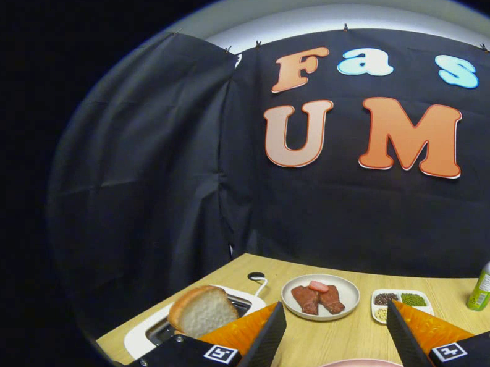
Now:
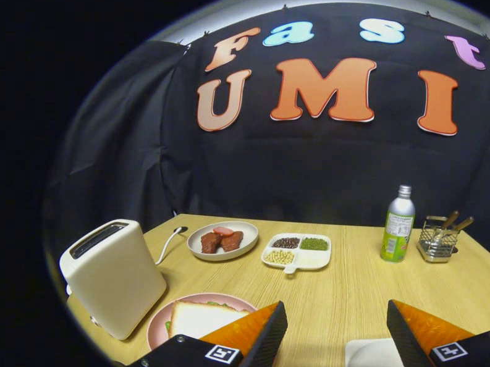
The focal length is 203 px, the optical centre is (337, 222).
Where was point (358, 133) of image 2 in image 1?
[443, 188]
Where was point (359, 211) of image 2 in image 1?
[435, 263]
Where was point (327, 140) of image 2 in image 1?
[415, 195]
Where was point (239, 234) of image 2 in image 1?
[334, 289]
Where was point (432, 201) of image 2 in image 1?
out of view
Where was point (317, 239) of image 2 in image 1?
[413, 294]
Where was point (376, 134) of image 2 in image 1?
[459, 191]
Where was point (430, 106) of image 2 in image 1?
out of view
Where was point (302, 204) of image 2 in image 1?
[384, 254]
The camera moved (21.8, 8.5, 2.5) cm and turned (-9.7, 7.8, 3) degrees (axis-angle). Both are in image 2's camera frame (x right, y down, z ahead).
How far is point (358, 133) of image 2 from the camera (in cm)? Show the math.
In image 1: (443, 188)
Lens distortion: too large to triangulate
Estimated depth ≈ 64.2 cm
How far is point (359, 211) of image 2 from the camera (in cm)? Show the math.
In image 1: (435, 263)
Lens distortion: too large to triangulate
Estimated depth ≈ 77.0 cm
